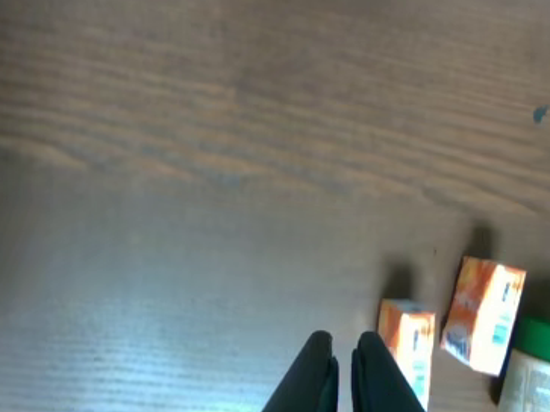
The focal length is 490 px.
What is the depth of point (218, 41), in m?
0.352
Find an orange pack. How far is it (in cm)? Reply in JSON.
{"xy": [476, 335], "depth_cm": 33.8}
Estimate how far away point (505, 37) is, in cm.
40.6
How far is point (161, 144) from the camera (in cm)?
34.1
